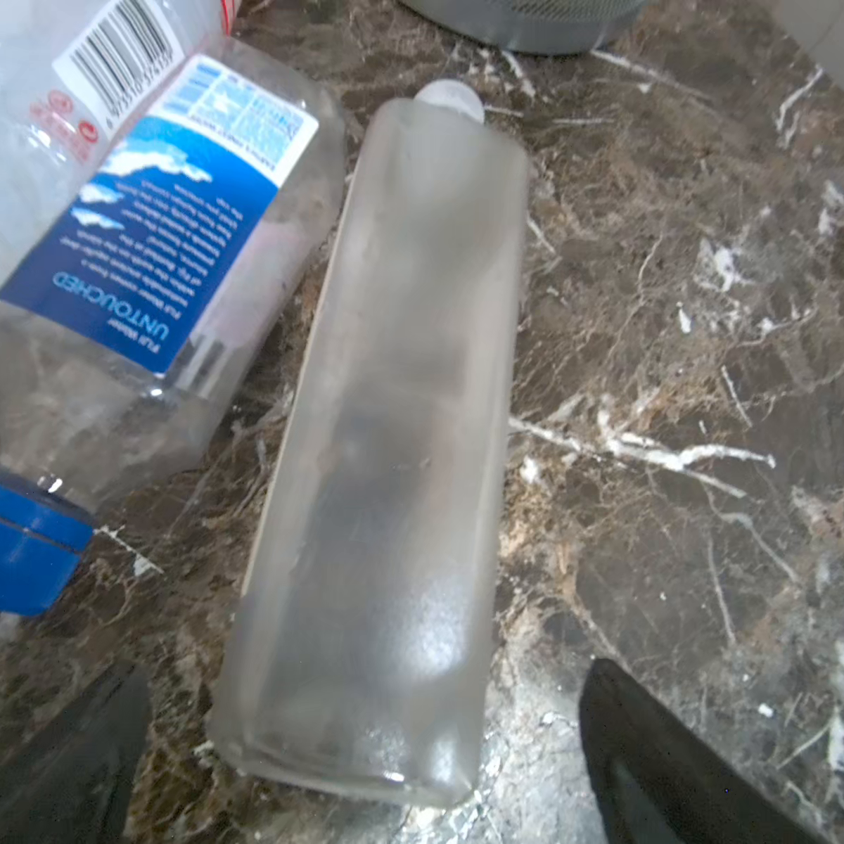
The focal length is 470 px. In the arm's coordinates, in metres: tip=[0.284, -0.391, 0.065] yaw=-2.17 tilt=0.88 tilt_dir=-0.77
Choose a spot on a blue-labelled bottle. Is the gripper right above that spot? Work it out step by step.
Blue-labelled bottle: at (143, 292)
Spot straight below the gripper: (357, 695)
Offset right in the image ≈ -0.051 m
Offset up in the image ≈ 0.079 m
Image right, in the arm's axes = (cos(yaw), sin(yaw)) = (cos(-2.17), sin(-2.17)) = (-0.564, -0.826)
Image up, in the arm's axes = (-sin(yaw), cos(yaw)) = (0.826, -0.564)
Move = offset right × image right + offset up × image up = -0.051 × (-0.564, -0.826) + 0.079 × (0.826, -0.564) = (0.094, -0.002) m
Goal = tip + move = (0.284, -0.391) + (0.094, -0.002) = (0.378, -0.393) m
Length of the move = √(0.094² + (-0.002)²) = 0.094 m
Lined up (within 0.02 m)? 0.094 ≥ 0.02, so no
